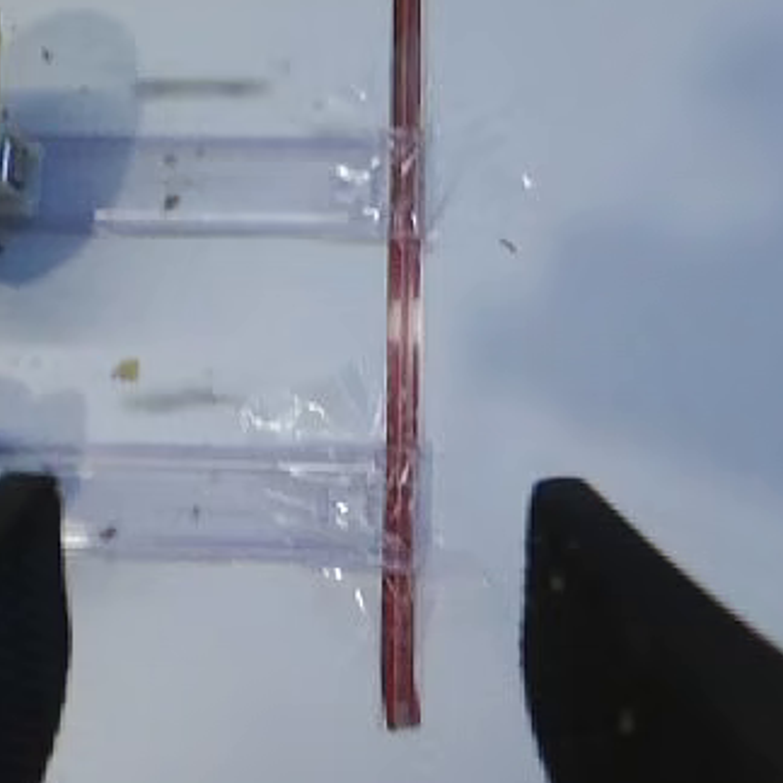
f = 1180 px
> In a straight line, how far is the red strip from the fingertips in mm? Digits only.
265
